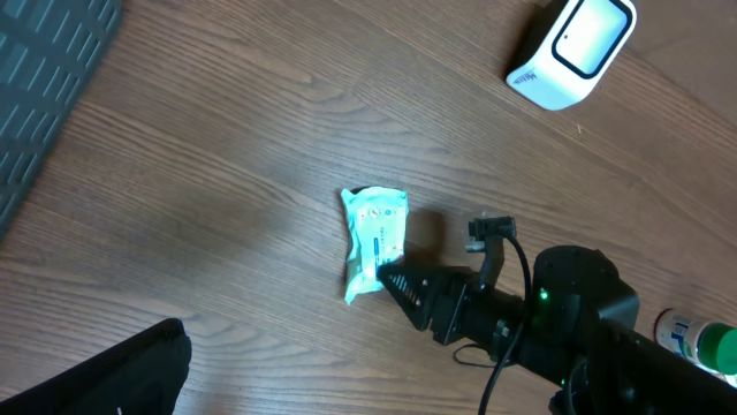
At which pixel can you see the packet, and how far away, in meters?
(377, 235), 0.417 meters

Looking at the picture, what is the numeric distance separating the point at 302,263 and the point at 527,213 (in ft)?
1.001

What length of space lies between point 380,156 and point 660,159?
0.446 m

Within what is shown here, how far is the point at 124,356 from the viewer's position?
0.073 meters

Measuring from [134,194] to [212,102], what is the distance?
0.401 ft

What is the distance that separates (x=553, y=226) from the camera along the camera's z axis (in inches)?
20.31

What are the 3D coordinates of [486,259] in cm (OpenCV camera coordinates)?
(11.3, 5.0, 36.3)

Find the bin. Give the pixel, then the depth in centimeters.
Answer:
(46, 69), 26.6 centimeters

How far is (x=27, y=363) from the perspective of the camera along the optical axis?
1.175 ft

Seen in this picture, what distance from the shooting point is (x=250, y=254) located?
0.408 meters

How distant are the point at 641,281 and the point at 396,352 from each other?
402 millimetres

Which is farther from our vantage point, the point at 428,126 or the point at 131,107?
the point at 428,126

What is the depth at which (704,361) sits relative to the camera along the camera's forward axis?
0.516m

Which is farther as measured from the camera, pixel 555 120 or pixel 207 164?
pixel 555 120

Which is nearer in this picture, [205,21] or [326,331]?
[205,21]

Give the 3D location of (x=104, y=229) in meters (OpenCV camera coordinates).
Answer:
(-0.264, 0.021, 0.369)

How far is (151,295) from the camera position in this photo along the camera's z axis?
384mm

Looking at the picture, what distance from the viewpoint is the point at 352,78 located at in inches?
16.85

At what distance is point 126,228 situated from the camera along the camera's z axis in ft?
1.228
